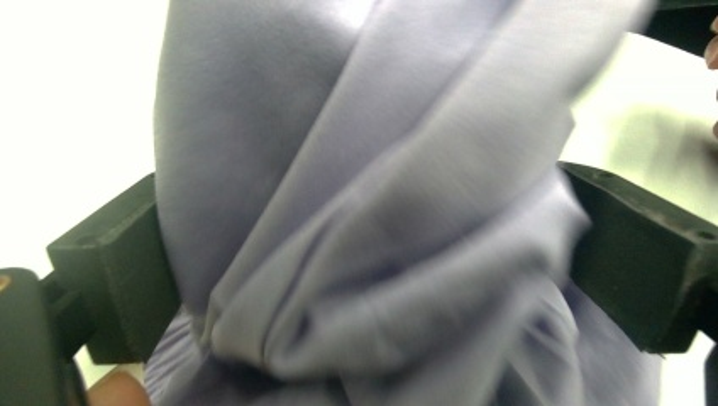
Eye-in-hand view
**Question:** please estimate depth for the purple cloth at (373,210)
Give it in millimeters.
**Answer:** 68

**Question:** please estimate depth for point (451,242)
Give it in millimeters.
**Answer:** 71

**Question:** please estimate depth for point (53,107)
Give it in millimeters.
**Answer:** 196

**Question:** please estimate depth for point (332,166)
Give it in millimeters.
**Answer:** 71

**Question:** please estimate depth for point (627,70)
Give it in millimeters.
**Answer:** 327

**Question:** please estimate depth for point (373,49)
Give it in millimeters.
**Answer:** 70

